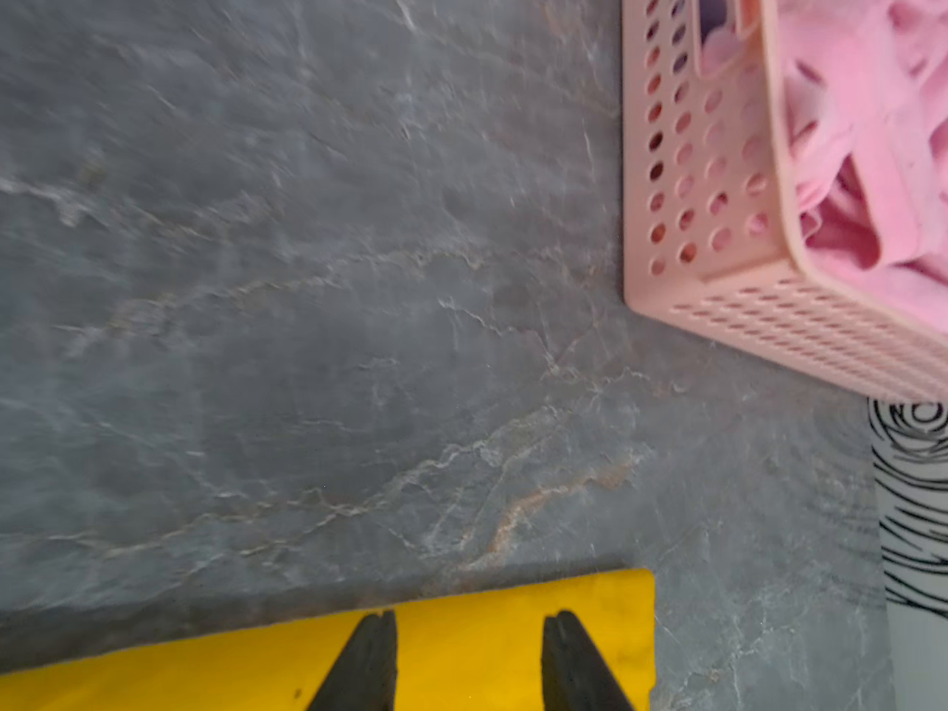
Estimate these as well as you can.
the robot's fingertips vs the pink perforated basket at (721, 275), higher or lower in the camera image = lower
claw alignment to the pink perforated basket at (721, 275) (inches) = 4 right / 1 up
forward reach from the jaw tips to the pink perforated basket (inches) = 5
